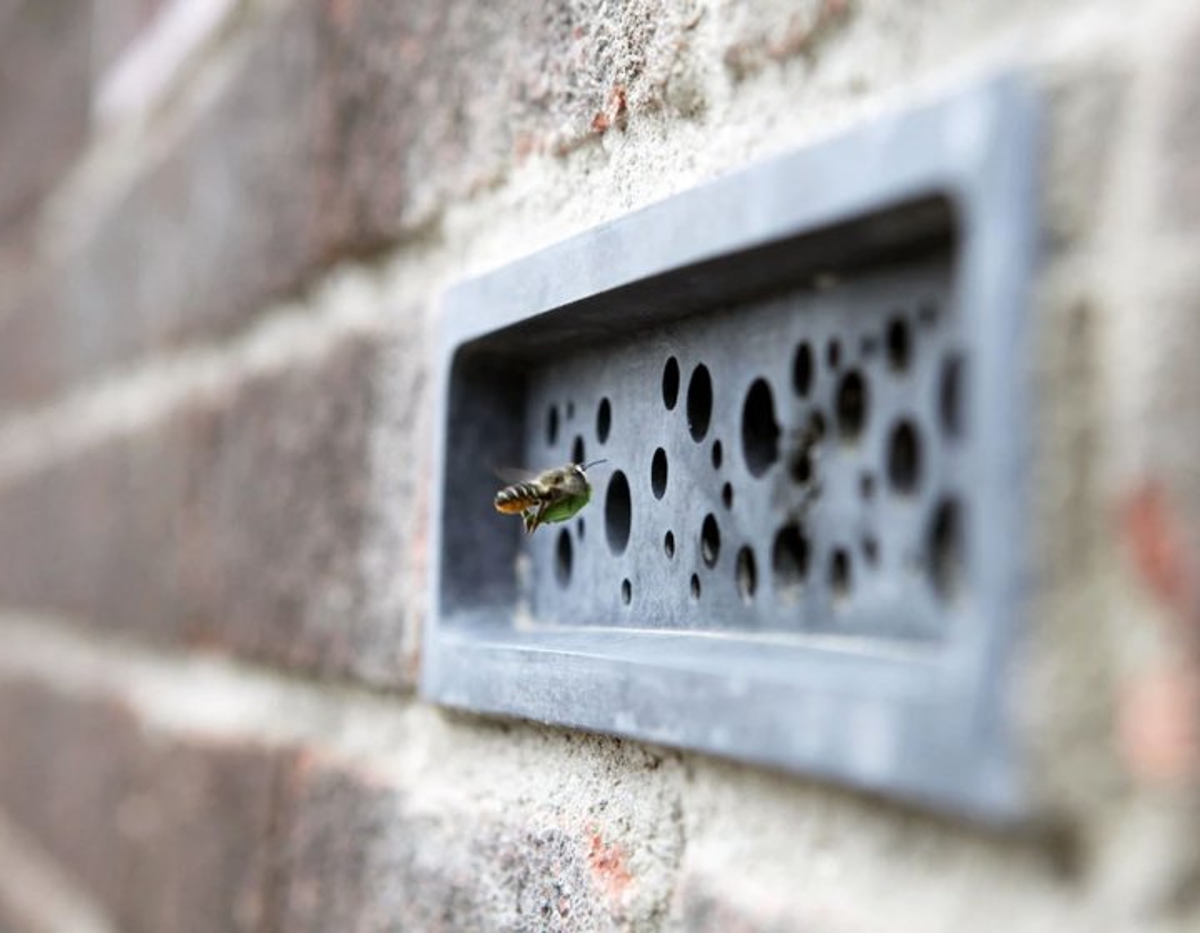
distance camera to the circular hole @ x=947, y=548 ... 9.2 inches
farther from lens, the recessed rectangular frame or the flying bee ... The flying bee
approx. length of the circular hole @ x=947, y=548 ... 0.4 inches
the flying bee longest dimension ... 0.6 inches
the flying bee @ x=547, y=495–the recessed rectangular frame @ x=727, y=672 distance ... 2.6 inches
